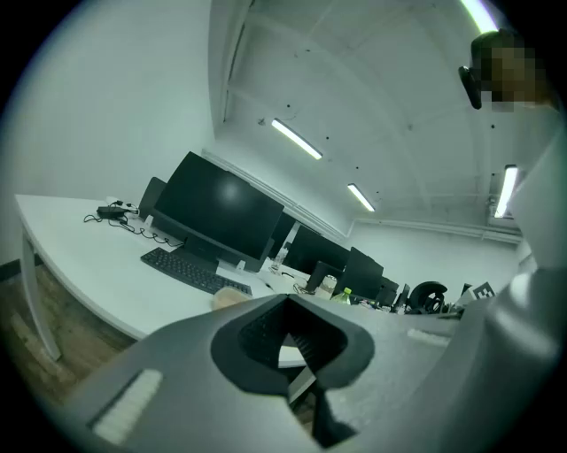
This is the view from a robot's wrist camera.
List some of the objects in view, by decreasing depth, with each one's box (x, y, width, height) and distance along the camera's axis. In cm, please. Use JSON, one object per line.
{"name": "fluorescent ceiling light", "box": [272, 119, 50, 41], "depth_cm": 199.5}
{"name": "clear plastic bottle", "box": [271, 246, 17, 25], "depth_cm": 114.8}
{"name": "black computer monitor", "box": [283, 226, 66, 48], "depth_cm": 112.5}
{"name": "black computer monitor", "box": [268, 212, 28, 47], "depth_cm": 101.2}
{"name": "black computer monitor", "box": [333, 248, 51, 52], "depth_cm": 85.6}
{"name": "black computer monitor", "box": [152, 153, 132, 116], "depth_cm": 54.4}
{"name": "clear plastic bottle", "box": [331, 288, 21, 16], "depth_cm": 53.6}
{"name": "beige rounded object", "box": [213, 287, 38, 23], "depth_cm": 37.6}
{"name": "black keyboard", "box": [141, 248, 111, 48], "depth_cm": 36.8}

